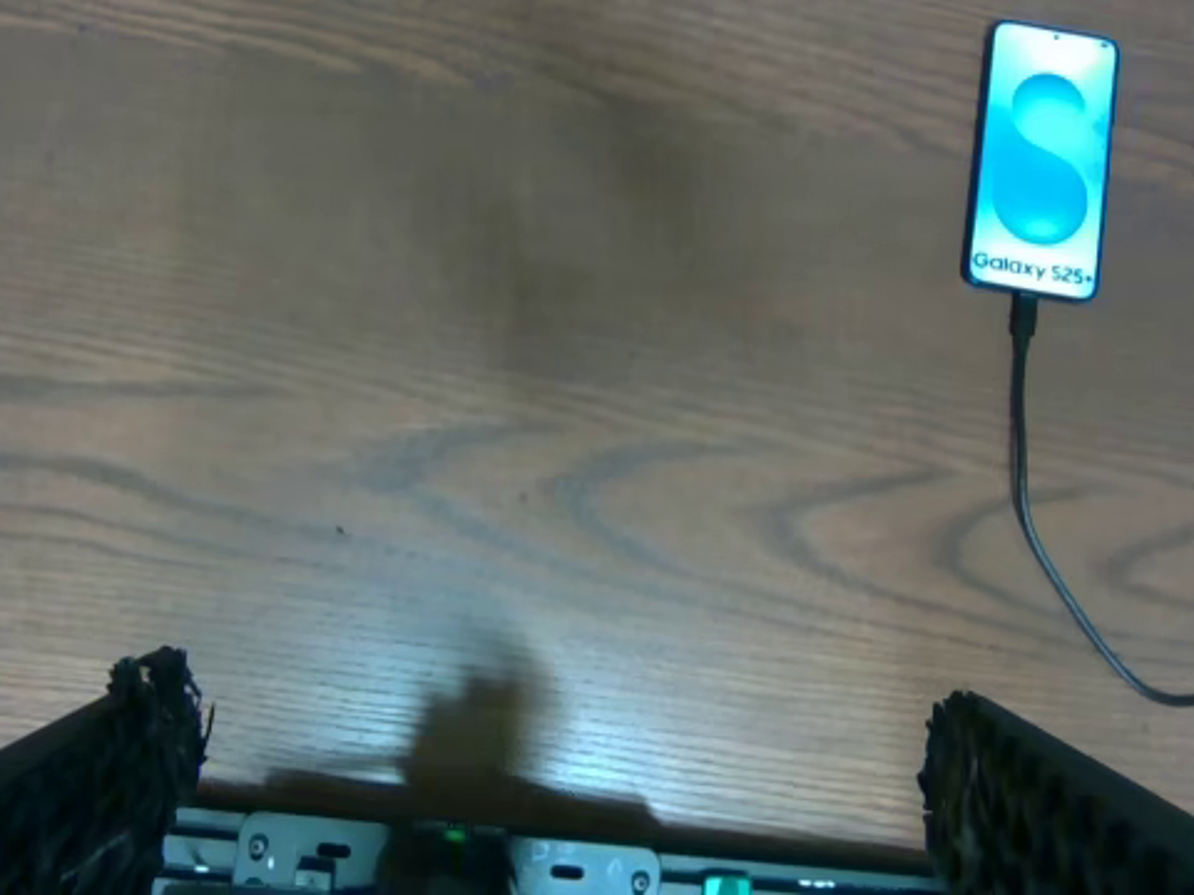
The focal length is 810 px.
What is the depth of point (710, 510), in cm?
42.6
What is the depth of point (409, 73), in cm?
44.0
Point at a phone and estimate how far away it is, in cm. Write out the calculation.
Pixel: (1048, 83)
Endpoints: (976, 153), (1107, 168)
Size in the image = √((1107 − 976)² + (168 − 153)²) = 132 px
True size ≈ 7.5 cm
Depth = focal length × true size / size in the image = 810 × 7.5 / 132 = 46.0 cm
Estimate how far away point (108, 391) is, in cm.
41.4
